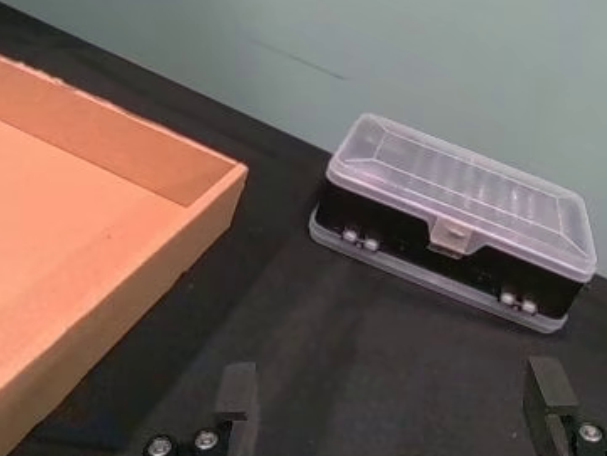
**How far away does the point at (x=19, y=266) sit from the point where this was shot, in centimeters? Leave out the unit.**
30.1

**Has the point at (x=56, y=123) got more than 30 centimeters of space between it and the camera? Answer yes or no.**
yes

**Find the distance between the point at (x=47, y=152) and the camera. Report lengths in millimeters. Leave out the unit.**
378

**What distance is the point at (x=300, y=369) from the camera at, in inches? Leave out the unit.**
11.9

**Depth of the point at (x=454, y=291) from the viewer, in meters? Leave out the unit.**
0.375

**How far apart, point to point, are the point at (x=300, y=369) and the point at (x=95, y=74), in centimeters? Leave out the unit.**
28.0

